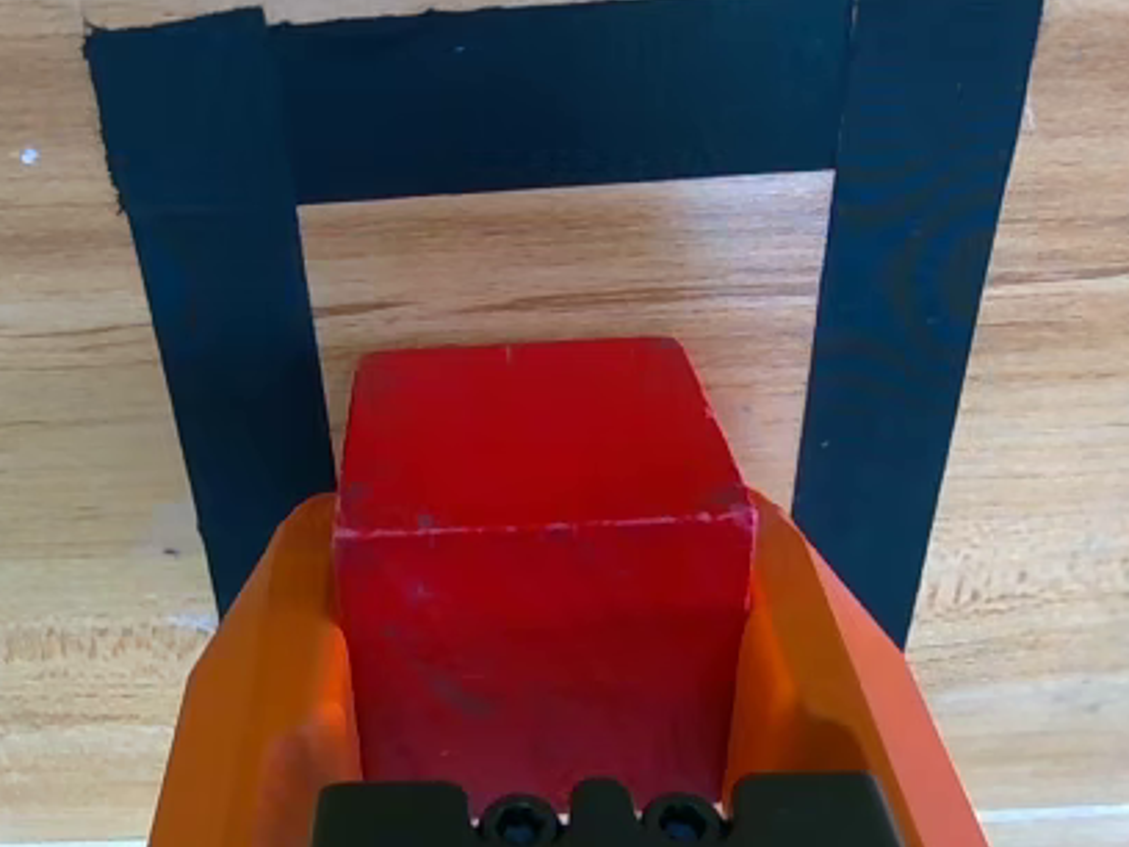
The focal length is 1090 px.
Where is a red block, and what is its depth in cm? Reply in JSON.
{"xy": [546, 530], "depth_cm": 10.1}
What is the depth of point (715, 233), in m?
0.13
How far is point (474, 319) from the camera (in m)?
0.13
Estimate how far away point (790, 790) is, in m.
0.08
